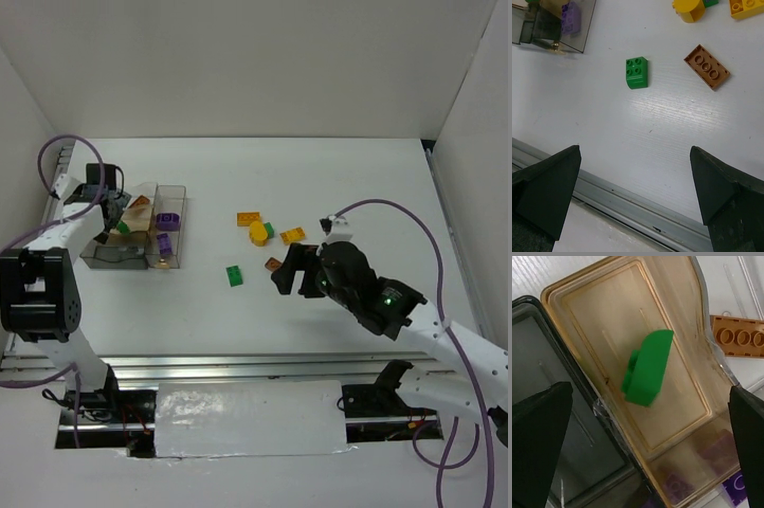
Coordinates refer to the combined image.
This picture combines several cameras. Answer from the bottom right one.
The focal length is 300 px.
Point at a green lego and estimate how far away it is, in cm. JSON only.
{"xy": [647, 367], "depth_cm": 20.0}
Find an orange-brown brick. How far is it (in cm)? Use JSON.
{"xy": [744, 337], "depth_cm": 24.9}
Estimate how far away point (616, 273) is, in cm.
21.3
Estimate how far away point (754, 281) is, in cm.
25.5
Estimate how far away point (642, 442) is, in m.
0.246
